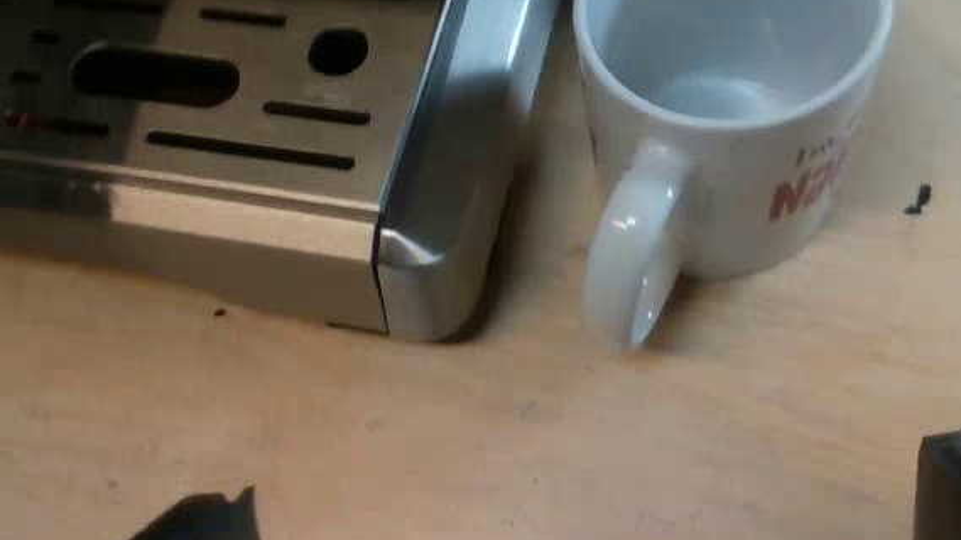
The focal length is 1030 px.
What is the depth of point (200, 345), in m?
0.351
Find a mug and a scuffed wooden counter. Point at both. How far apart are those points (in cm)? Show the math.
Mug: pixel (727, 70), depth ≈ 35.2 cm
Scuffed wooden counter: pixel (507, 458), depth ≈ 32.5 cm
Offset in the image plane ≈ 14.8 cm
Depth offset = 35.2 − 32.5 = 2.7 cm
Distance = √(offset in the image plane² + depth offset²) = √(14.8² + 2.7²) = 15.0 cm
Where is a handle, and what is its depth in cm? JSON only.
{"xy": [639, 247], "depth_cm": 26.3}
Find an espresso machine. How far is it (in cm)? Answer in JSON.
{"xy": [254, 103], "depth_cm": 31.7}
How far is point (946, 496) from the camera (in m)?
0.102
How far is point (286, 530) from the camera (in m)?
0.323
